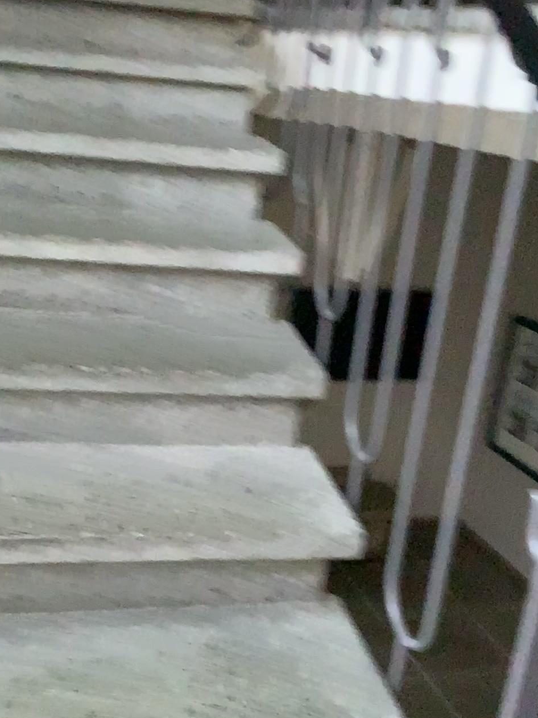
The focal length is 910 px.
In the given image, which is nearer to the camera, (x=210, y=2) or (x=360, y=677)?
(x=360, y=677)

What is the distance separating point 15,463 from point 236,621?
462mm

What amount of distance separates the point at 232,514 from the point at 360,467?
228mm

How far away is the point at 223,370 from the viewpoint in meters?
1.71

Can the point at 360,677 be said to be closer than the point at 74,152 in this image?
Yes

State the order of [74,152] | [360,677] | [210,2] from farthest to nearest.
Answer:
1. [210,2]
2. [74,152]
3. [360,677]

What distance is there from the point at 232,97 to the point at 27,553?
1.45 m

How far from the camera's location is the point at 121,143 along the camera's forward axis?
2.10 meters

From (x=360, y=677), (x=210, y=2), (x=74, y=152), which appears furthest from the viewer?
(x=210, y=2)

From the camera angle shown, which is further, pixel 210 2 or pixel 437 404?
pixel 210 2

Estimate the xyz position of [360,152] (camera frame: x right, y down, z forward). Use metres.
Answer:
(0.42, -0.94, 4.24)

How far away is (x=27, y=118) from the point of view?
2.23 meters

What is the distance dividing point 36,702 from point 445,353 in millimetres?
754

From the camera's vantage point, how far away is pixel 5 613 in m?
1.40

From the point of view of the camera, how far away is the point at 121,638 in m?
1.38

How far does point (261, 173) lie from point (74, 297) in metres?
0.63

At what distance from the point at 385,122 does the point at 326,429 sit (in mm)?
1331

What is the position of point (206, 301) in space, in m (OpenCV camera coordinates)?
(-0.13, -0.12, 1.92)

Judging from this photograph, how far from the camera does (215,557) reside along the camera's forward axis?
140 centimetres

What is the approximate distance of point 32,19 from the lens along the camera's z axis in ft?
8.21

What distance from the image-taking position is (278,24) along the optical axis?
2302 mm

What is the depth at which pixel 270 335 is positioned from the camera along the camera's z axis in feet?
6.02

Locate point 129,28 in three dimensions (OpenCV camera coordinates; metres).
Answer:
(-0.38, -0.90, 2.52)
